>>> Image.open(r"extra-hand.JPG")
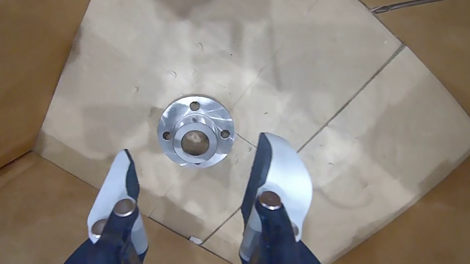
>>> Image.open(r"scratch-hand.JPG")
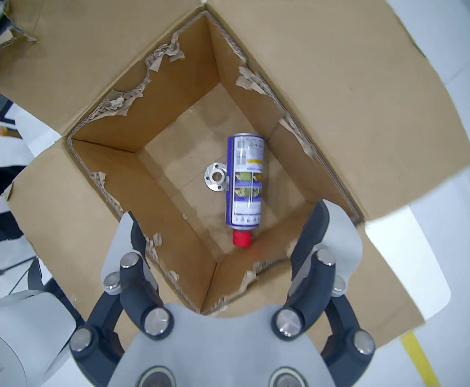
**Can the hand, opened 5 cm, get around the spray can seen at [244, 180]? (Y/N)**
N.

